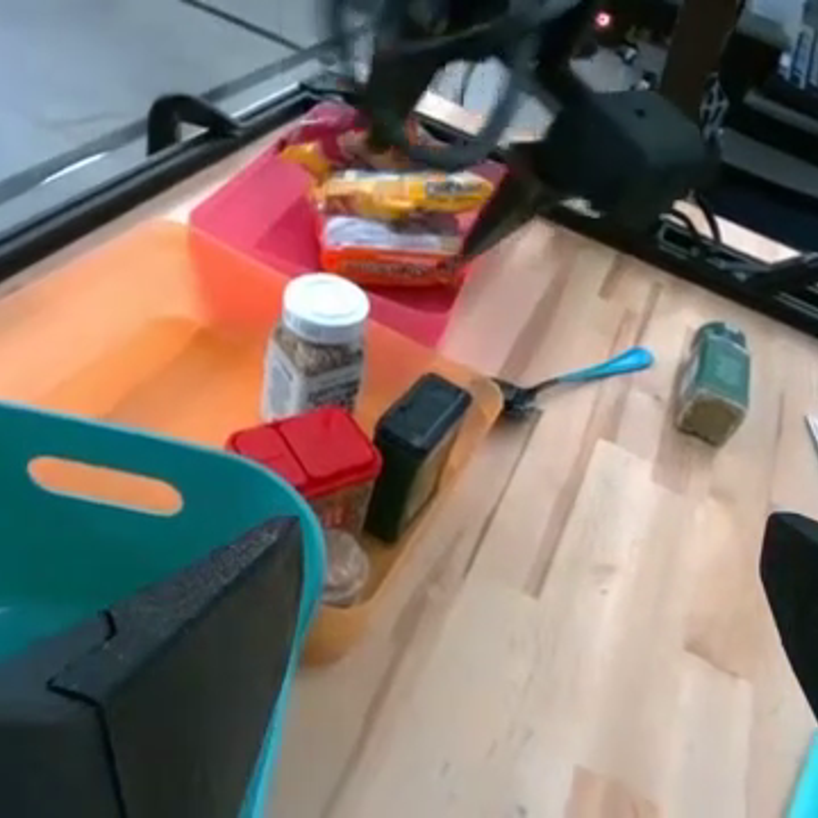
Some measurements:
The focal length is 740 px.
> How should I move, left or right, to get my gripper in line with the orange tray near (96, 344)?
Left.
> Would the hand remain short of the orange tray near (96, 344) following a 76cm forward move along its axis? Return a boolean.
False
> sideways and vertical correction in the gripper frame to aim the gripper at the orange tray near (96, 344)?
24.8cm to the left and 6.0cm down.
